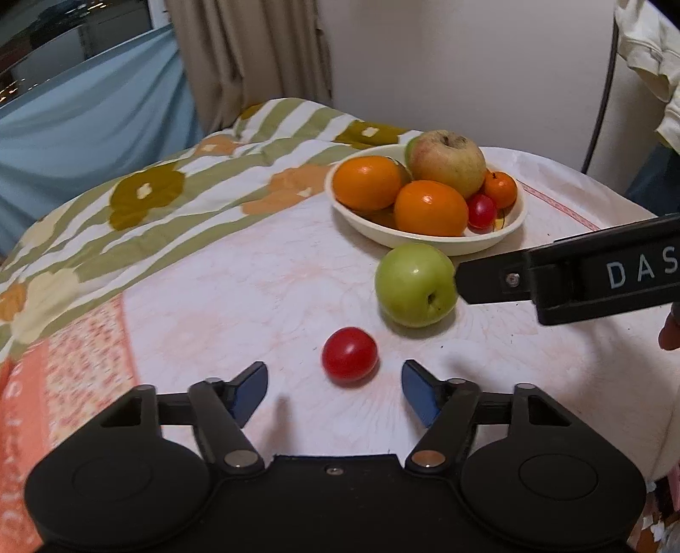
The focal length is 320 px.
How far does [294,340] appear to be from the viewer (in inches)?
8.37

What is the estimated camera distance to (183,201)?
27.75 inches

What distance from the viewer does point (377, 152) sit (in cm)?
34.4

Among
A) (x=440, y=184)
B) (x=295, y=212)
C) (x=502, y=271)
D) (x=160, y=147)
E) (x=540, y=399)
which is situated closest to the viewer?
(x=540, y=399)

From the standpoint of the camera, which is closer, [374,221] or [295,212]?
[374,221]

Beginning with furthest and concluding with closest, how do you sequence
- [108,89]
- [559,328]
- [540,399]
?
[108,89] → [559,328] → [540,399]

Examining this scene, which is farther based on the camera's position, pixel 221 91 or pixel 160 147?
pixel 160 147

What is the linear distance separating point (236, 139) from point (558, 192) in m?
1.093

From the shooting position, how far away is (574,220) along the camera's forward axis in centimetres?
28.5

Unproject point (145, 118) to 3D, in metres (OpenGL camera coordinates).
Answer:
(-0.822, 0.766, -1.034)

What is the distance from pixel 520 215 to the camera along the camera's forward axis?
9.29 inches

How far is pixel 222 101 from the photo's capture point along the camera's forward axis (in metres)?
1.010

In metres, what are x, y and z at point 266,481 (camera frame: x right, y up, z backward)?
(-0.014, -0.037, -0.055)

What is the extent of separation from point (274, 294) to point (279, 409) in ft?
0.315

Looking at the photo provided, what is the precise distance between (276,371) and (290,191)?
1.938 ft

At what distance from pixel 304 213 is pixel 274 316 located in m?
0.134

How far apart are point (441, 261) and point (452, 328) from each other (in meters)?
0.049

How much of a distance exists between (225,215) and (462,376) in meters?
0.616

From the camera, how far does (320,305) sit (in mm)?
231

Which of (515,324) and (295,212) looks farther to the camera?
(295,212)

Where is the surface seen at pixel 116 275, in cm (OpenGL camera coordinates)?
(-47.9, 4.5, -57.7)

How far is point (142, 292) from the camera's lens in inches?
10.25

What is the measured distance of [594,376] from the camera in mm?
163
